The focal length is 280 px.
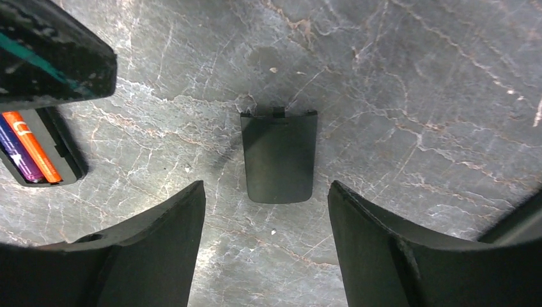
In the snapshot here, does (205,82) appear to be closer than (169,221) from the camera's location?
No

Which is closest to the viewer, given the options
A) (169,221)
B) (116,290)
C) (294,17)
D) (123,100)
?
(116,290)

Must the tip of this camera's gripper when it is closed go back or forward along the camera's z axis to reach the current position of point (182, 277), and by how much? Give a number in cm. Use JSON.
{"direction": "back", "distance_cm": 4.1}

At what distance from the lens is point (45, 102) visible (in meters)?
0.06

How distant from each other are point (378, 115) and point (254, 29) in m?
0.07

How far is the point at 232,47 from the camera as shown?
0.12m

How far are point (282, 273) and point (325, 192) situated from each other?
0.278 feet

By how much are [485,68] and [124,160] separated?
0.19 meters

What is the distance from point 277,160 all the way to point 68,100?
0.10 m

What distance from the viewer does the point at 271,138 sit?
0.459 ft

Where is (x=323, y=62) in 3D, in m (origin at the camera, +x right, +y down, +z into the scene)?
(0.024, -0.042, 0.125)

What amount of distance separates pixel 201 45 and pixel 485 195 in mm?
184

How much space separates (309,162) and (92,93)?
107 millimetres

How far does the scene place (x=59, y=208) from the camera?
17.8 cm

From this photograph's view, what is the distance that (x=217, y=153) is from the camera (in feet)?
0.50

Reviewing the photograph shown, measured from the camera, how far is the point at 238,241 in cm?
19.3

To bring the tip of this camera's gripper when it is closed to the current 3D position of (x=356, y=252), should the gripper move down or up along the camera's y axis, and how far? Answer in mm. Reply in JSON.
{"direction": "down", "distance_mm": 19}

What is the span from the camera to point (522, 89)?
131 mm

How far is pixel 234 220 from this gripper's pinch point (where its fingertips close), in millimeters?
47

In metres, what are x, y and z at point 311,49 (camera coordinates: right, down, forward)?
(0.019, -0.047, 0.122)

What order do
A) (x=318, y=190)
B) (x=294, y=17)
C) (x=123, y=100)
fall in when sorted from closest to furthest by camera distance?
1. (x=294, y=17)
2. (x=123, y=100)
3. (x=318, y=190)

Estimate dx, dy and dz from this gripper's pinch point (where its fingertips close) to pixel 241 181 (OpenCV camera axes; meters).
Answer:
(-0.015, -0.001, 0.014)

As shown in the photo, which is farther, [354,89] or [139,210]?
[139,210]

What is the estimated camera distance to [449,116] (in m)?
0.14

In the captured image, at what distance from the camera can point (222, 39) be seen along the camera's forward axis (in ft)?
0.40

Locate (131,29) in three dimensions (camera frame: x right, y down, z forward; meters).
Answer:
(-0.060, -0.054, 0.119)

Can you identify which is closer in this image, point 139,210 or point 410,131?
point 410,131
